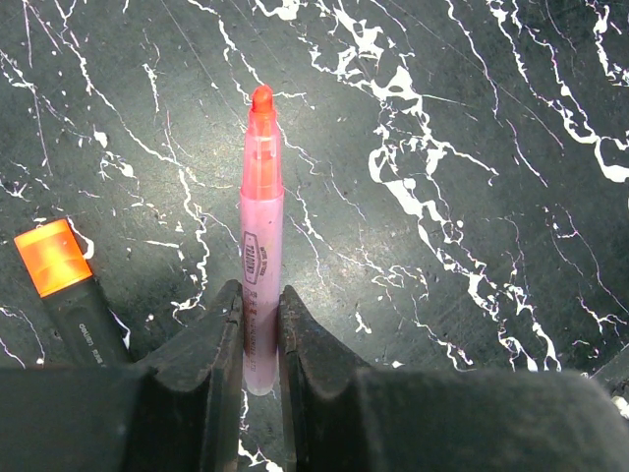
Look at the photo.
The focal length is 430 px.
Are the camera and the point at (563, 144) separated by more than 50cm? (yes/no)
no

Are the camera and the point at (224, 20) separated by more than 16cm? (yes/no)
yes

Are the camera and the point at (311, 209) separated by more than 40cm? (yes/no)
no

